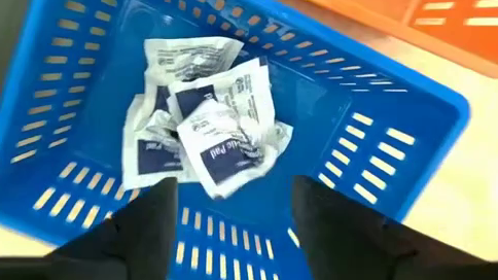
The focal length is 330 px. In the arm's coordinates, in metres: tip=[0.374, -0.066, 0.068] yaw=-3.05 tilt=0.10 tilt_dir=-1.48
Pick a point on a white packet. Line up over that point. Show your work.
White packet: pixel (233, 155)
Where the gripper would land: (226, 153)
Offset right in the picture ≈ 0.003 m
Offset up in the picture ≈ -0.001 m
Picture right, in the arm's axes = (cos(yaw), sin(yaw)) = (cos(-3.05), sin(-3.05)) = (-0.996, -0.091)
Picture up, in the arm's axes = (-sin(yaw), cos(yaw)) = (0.091, -0.996)
Move = offset right · picture right + offset up · picture up = 0.003 · (-0.996, -0.091) + (-0.001) · (0.091, -0.996) = (-0.003, 0.001) m
Goal = tip + move = (0.374, -0.066) + (-0.003, 0.001) = (0.371, -0.065) m
Distance to move = √((-0.003)² + 0.001²) = 0.003 m
Lined up before the move (within 0.02 m)? 0.003 < 0.02, so yes
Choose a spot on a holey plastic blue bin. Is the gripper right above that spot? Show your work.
Holey plastic blue bin: pixel (377, 118)
Where the gripper would land: (226, 153)
Offset right in the picture ≈ 0.069 m
Offset up in the picture ≈ 0.013 m
Picture right, in the arm's axes = (cos(yaw), sin(yaw)) = (cos(-3.05), sin(-3.05)) = (-0.996, -0.091)
Picture up, in the arm's axes = (-sin(yaw), cos(yaw)) = (0.091, -0.996)
Move = offset right · picture right + offset up · picture up = 0.069 · (-0.996, -0.091) + 0.013 · (0.091, -0.996) = (-0.068, -0.019) m
Goal = tip + move = (0.374, -0.066) + (-0.068, -0.019) = (0.306, -0.085) m
Distance to move = √((-0.068)² + (-0.019)²) = 0.071 m
Lined up (within 0.02 m)? 0.071 ≥ 0.02, so no
